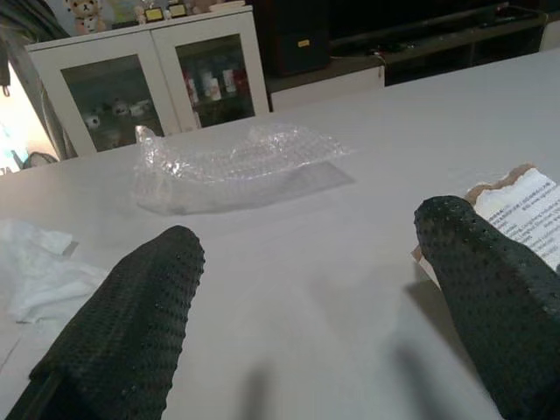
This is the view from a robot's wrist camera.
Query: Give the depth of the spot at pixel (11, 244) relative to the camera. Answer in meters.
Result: 0.252
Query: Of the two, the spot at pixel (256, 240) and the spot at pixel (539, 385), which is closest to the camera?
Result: spot at pixel (539, 385)
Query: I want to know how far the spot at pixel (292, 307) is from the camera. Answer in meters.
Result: 0.194
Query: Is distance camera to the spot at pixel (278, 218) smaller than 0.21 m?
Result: no
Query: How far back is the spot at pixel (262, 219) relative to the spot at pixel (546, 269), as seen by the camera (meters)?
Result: 0.217
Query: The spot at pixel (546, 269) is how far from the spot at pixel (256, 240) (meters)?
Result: 0.205
